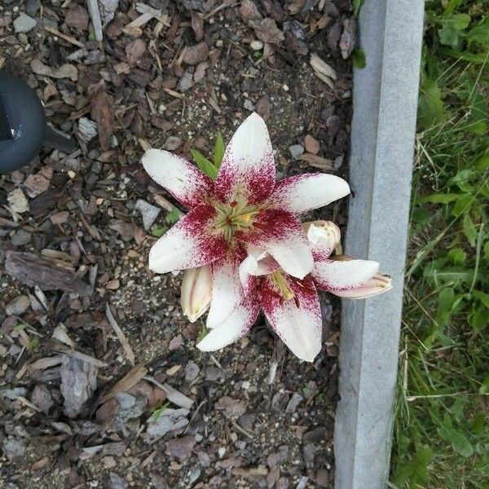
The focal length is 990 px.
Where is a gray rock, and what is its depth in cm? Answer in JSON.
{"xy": [77, 384], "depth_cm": 92.1}
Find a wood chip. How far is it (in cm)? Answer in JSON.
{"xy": [120, 335], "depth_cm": 94.0}
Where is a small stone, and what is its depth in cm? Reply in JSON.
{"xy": [267, 31], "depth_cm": 95.1}
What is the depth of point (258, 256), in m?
0.698
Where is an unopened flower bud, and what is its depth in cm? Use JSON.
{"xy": [196, 292], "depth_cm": 71.7}
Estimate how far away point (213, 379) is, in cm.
97.6
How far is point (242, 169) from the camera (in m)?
0.708
